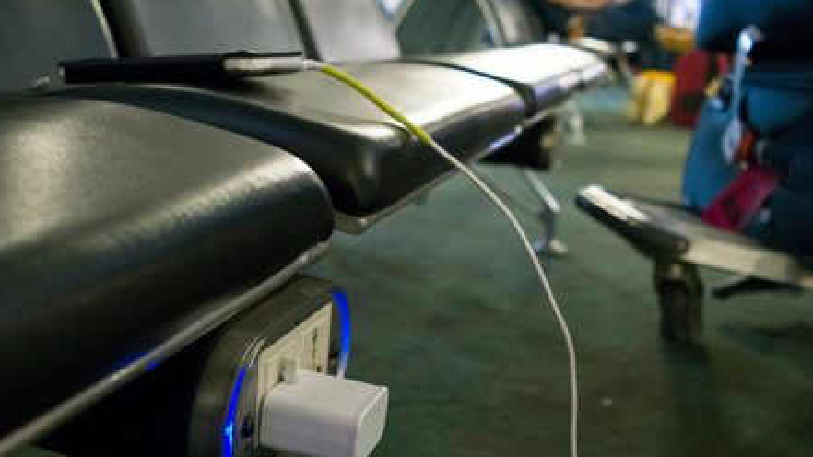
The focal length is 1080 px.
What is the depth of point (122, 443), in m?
0.897
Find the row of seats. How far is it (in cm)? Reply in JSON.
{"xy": [482, 8], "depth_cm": 335.8}
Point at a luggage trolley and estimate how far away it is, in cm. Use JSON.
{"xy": [784, 275], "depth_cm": 176.0}
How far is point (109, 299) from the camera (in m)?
0.713
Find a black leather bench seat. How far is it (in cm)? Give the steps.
Pixel: (353, 126)
Opposite edges: (83, 89), (511, 133)
Size in the image = √((511 - 83)² + (133 - 89)²) = 430 px
Actual size ≈ 39.8 cm
Distance = focal length × actual size / size in the image = 1080 × 39.8 / 430 = 100.0 cm
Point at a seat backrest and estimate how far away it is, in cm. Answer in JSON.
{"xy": [441, 6], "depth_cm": 363.1}
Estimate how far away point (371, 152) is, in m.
0.959
